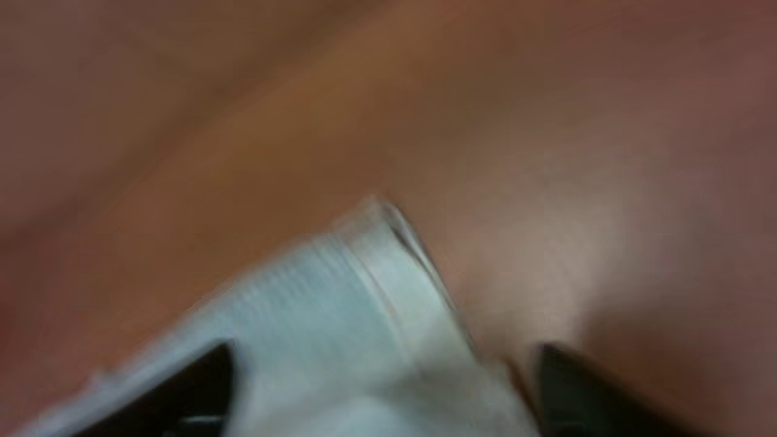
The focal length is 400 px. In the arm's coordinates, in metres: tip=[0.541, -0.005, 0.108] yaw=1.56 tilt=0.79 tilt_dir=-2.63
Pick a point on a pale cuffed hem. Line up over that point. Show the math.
Pale cuffed hem: pixel (328, 328)
Spot straight below the gripper: (486, 336)
Error right in the picture ≈ -0.094 m
Error up in the picture ≈ 0.002 m
Picture right, in the arm's axes = (cos(yaw), sin(yaw)) = (cos(1.56), sin(1.56)) = (0.011, 1.000)
Picture up, in the arm's axes = (-sin(yaw), cos(yaw)) = (-1.000, 0.011)
Move = error right * picture right + error up * picture up = -0.094 * (0.011, 1.000) + 0.002 * (-1.000, 0.011) = (-0.003, -0.094) m
New position = tip + move = (0.541, -0.005) + (-0.003, -0.094) = (0.538, -0.099) m
Length of the move = sqrt((-0.003)^2 + (-0.094)^2) = 0.094 m
Lined up before the move (within 0.02 m)? 0.094 >= 0.02, so no
